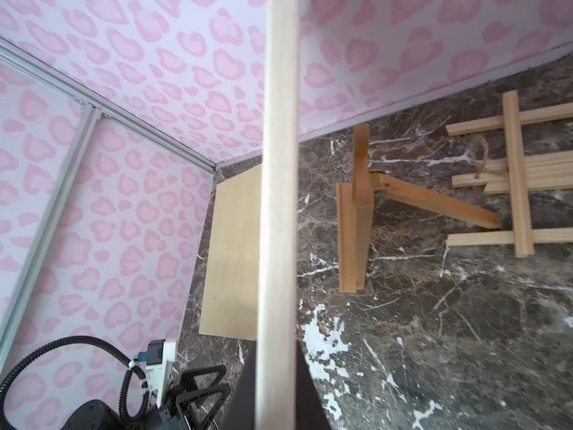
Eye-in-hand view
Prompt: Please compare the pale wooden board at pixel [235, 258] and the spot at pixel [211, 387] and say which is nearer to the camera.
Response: the spot at pixel [211, 387]

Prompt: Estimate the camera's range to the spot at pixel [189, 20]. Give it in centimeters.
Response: roughly 42.8 centimeters

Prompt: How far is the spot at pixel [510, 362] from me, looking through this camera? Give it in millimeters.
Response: roughly 319 millimeters

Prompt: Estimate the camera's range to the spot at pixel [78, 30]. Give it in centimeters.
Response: roughly 46.7 centimeters

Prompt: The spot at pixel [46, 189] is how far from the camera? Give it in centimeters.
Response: roughly 56.5 centimeters

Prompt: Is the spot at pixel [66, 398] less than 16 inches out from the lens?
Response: nope

